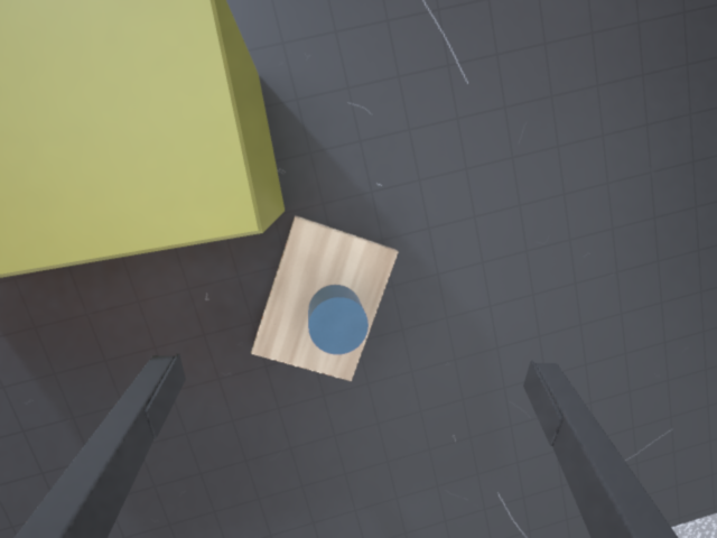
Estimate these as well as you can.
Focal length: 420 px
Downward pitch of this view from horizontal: 77 deg
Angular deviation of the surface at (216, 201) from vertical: 90 deg
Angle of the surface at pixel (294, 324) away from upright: 90 deg
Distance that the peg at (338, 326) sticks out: 0.024 m
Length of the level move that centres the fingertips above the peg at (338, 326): 0.003 m
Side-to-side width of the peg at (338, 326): 0.025 m
